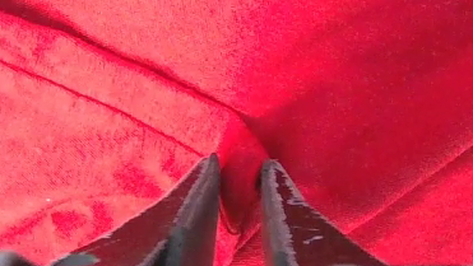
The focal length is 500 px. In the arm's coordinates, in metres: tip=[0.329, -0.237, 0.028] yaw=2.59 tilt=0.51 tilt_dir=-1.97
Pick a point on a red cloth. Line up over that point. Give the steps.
Red cloth: at (404, 1)
Going straight down, the gripper lands at: (241, 162)
Gap right in the image ≈ 0.044 m
Gap up in the image ≈ 0.048 m
Image right, in the arm's axes = (cos(yaw), sin(yaw)) = (cos(2.59), sin(2.59)) = (-0.852, 0.524)
Image up, in the arm's axes = (-sin(yaw), cos(yaw)) = (-0.524, -0.852)
Move = gap right × image right + gap up × image up = 0.044 × (-0.852, 0.524) + 0.048 × (-0.524, -0.852) = (-0.063, -0.018) m
Target = tip + move = (0.329, -0.237) + (-0.063, -0.018) = (0.266, -0.255) m
Distance to move = √((-0.063)² + (-0.018)²) = 0.066 m
Already lined up (within 0.02 m)? 0.066 ≥ 0.02, so no
